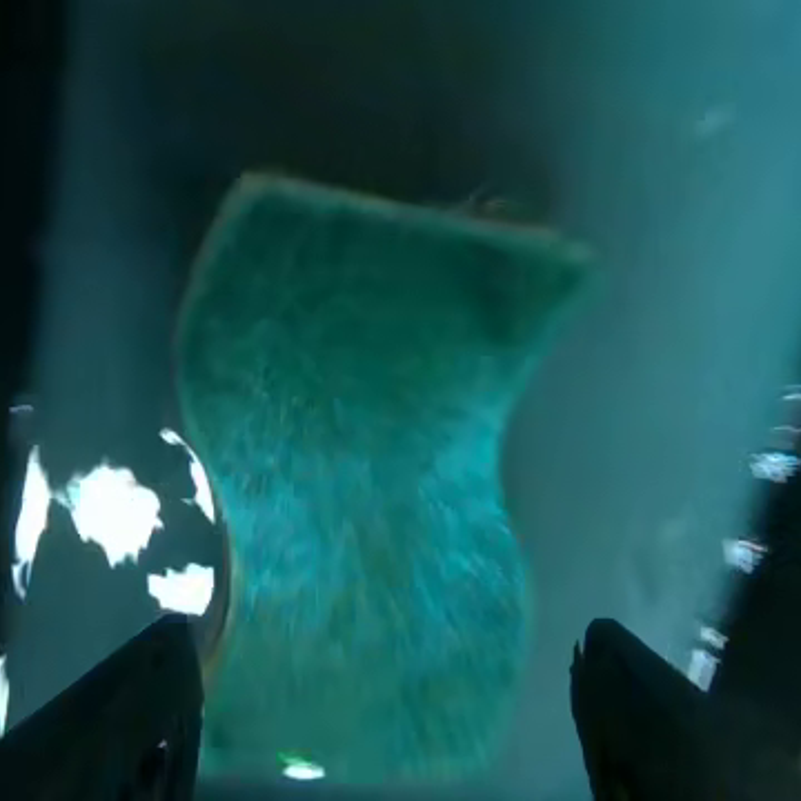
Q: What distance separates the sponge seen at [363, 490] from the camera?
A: 13.6 centimeters
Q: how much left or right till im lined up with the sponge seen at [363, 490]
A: left 0.4 centimeters
